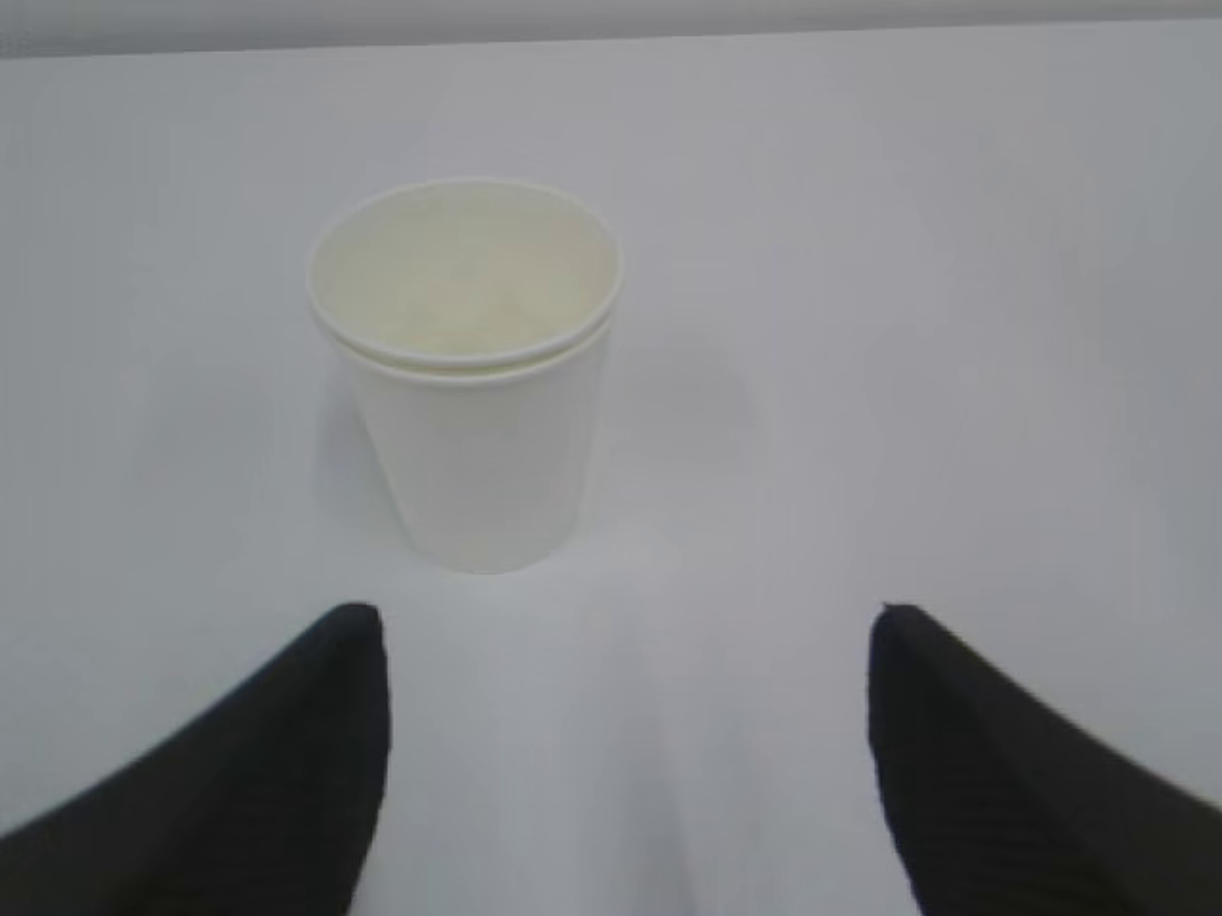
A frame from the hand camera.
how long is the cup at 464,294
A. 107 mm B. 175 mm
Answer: A.
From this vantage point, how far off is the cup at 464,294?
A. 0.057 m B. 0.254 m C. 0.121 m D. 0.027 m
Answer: B.
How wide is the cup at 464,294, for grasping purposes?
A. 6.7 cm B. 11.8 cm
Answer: A.
